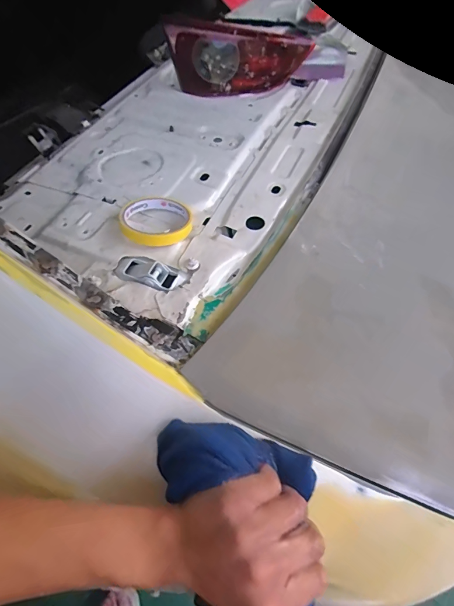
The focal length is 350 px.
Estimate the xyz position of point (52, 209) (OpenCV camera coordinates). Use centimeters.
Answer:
(-23.3, -12.5, 47.2)

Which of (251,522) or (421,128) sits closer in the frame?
(251,522)

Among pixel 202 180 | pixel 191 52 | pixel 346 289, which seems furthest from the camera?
pixel 191 52

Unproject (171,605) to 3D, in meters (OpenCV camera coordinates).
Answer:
(-0.166, 0.900, 1.055)

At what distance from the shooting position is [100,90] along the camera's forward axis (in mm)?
1477

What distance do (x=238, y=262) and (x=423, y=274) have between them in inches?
8.53

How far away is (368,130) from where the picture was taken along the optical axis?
20.88 inches

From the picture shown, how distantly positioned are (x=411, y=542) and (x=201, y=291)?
30.2 cm

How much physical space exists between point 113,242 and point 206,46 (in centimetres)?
45.2

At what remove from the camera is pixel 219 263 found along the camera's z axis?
1.356 feet

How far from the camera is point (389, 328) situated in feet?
1.255

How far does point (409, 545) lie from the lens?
1.024 ft

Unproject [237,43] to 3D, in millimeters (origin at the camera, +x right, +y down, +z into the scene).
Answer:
(19, -455, 622)

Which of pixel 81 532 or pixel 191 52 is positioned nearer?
pixel 81 532

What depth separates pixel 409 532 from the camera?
313 mm

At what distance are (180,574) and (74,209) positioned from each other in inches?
16.55

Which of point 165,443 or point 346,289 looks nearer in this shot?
point 165,443

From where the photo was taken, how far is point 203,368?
13.59 inches

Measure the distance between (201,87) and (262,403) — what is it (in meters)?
0.602

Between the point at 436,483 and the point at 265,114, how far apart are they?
577 millimetres

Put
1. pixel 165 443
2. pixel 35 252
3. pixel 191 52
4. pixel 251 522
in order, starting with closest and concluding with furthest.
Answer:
1. pixel 251 522
2. pixel 165 443
3. pixel 35 252
4. pixel 191 52

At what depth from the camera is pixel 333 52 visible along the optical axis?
701mm

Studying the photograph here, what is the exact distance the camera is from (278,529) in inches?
9.79
